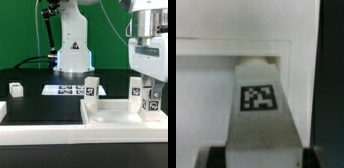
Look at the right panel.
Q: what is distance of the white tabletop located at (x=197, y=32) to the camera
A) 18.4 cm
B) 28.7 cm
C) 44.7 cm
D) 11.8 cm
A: D)
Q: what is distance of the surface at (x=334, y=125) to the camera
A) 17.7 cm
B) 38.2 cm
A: A)
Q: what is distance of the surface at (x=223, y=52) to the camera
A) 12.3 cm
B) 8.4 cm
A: A)
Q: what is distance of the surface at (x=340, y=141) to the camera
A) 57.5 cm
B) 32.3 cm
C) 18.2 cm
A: C)
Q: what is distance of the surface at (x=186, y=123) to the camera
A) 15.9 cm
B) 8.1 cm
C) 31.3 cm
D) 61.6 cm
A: A)
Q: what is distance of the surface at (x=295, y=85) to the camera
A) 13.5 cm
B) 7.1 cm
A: A)
